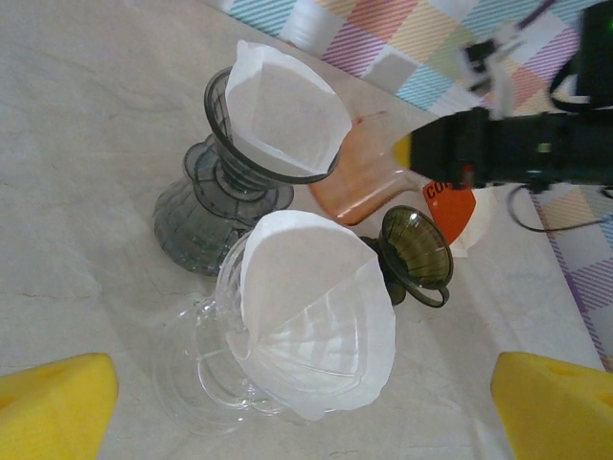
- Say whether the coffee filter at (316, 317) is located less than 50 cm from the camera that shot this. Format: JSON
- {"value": true}
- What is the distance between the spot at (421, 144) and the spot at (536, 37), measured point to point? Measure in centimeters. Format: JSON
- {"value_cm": 51.8}
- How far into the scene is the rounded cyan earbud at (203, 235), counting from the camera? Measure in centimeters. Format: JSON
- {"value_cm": null}
